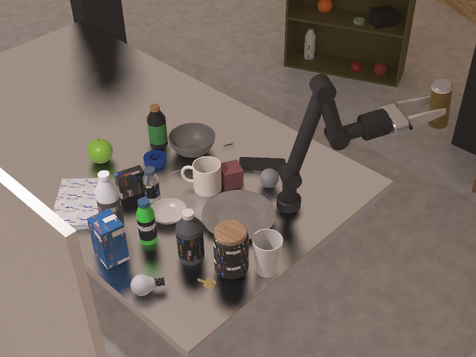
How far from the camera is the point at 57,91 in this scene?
2294mm

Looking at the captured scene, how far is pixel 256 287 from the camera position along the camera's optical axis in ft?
5.179

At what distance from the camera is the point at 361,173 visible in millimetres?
1915

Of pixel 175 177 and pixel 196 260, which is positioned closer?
pixel 196 260

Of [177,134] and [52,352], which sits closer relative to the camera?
[52,352]

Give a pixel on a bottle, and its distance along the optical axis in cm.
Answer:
(190, 239), 157.8 cm

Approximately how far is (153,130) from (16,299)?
29.25 inches

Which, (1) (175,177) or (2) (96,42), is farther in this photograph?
(2) (96,42)

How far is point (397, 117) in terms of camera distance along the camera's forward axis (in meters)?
1.647

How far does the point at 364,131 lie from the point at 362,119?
32mm

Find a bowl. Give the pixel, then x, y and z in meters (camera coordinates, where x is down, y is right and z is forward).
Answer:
(192, 139), at (-0.125, -0.146, 2.041)

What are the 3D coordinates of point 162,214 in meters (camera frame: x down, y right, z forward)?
(0.101, -0.211, 1.781)

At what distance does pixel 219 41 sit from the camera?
3970 millimetres

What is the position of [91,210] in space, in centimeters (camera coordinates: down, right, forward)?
(9.0, -40.9, 177.8)

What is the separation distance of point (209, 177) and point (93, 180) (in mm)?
355

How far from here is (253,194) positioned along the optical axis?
1825 millimetres

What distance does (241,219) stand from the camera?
5.777ft

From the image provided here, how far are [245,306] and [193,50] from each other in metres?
2.595

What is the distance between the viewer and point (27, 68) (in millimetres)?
2428
